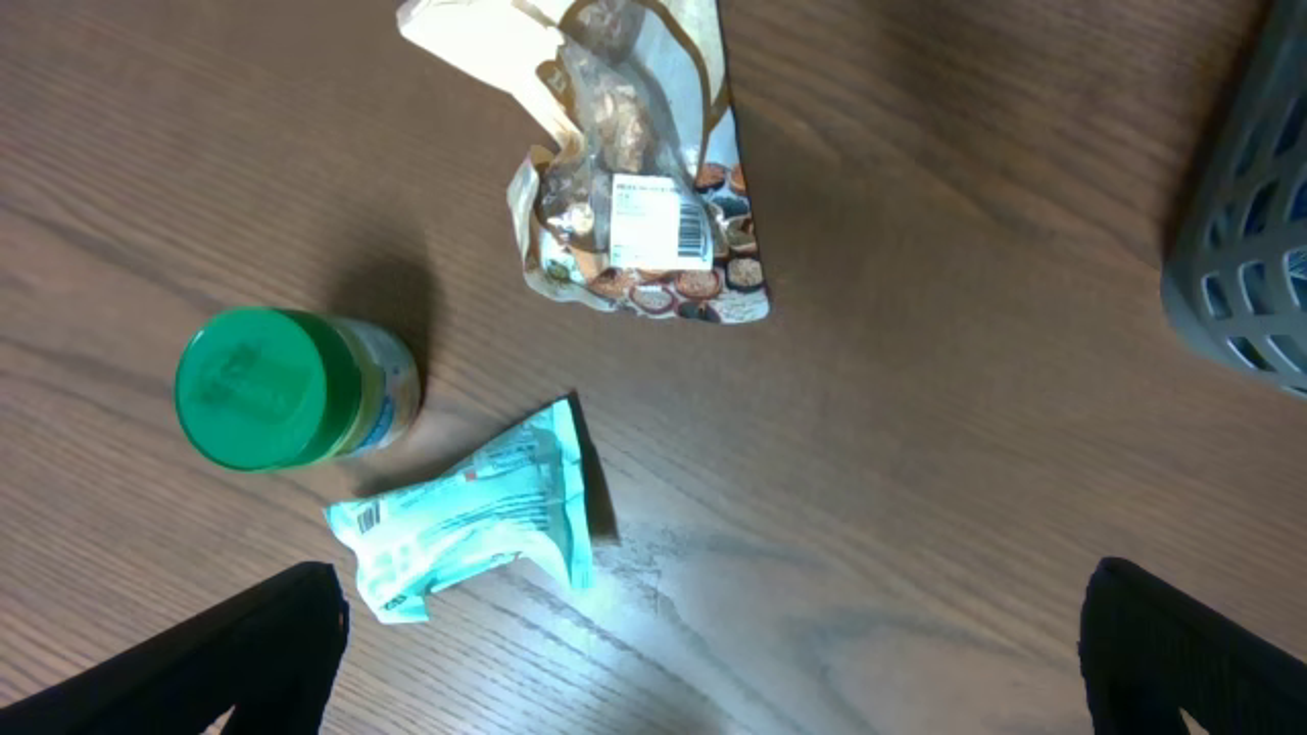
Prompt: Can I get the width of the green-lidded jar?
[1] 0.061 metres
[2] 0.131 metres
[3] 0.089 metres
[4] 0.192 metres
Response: [1]

